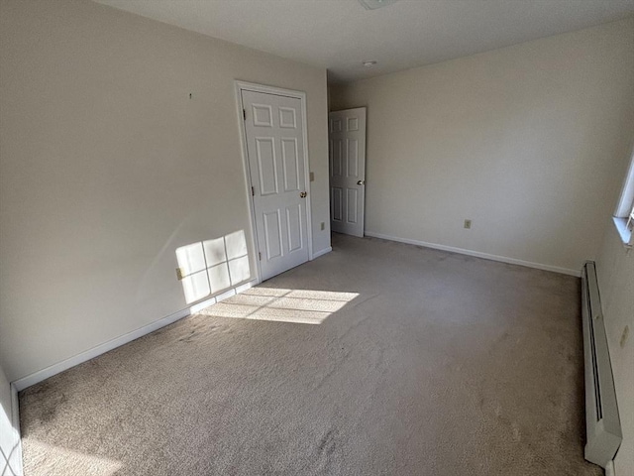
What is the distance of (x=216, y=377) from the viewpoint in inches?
74.4

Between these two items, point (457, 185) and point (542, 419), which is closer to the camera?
point (542, 419)

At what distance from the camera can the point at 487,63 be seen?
123 inches

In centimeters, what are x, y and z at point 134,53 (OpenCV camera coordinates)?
(-127, -129, 200)

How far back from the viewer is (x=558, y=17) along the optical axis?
2.29 metres

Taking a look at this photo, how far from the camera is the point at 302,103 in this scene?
127 inches

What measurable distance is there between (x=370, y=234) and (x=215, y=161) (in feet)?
9.46

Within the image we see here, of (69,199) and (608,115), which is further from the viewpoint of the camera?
(608,115)

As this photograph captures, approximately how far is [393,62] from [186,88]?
2365mm

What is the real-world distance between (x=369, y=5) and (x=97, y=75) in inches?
72.3

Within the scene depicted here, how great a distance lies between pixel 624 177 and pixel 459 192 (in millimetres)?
1457

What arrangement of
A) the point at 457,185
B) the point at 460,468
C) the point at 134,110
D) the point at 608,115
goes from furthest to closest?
the point at 457,185
the point at 608,115
the point at 134,110
the point at 460,468

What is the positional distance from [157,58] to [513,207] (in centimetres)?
378

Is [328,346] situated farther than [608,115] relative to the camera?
No

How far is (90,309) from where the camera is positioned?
2055 mm

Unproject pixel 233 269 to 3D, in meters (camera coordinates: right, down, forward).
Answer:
(-0.85, 0.32, 2.93)

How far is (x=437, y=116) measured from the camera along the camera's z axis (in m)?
3.64

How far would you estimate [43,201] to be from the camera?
5.78ft

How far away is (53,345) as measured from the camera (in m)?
1.93

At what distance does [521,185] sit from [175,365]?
149 inches

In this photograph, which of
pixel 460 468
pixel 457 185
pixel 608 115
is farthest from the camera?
pixel 457 185

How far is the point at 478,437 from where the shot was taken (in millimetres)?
1437

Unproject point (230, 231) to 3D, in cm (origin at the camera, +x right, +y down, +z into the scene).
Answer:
(-85, -6, 283)
